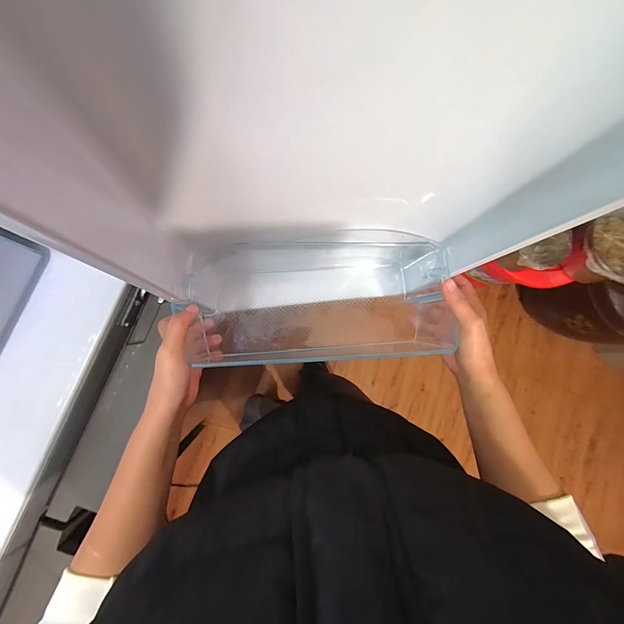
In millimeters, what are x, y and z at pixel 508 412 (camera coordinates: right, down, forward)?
(208, 107, 332)

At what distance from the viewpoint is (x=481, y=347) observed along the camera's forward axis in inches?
13.21

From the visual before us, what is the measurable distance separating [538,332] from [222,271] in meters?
1.602

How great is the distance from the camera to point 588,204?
19.2 cm

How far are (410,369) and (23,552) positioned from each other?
125.9cm

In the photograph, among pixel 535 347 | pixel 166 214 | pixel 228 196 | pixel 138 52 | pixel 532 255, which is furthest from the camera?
pixel 535 347

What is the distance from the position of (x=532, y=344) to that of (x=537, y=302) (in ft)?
0.763

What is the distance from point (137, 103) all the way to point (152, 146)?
0.027m

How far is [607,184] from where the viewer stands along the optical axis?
0.590ft

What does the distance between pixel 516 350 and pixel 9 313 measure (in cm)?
167.5

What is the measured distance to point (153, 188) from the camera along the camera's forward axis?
0.711 ft

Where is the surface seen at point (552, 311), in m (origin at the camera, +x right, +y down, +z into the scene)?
(0.981, -0.001, 1.280)

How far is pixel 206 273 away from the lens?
1.356 feet

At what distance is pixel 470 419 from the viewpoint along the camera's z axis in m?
0.358

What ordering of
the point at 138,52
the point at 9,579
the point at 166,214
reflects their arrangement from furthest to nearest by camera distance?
the point at 9,579 → the point at 166,214 → the point at 138,52

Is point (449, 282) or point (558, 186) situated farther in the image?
point (449, 282)

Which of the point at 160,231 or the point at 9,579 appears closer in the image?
the point at 160,231

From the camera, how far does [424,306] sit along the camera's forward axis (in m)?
0.437

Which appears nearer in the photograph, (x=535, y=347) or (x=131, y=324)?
(x=131, y=324)

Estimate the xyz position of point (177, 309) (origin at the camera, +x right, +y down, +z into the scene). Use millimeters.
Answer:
(-137, -3, 319)

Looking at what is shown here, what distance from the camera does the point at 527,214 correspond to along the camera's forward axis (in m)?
0.235

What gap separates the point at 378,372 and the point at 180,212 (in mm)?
1208

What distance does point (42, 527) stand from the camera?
1.515 feet
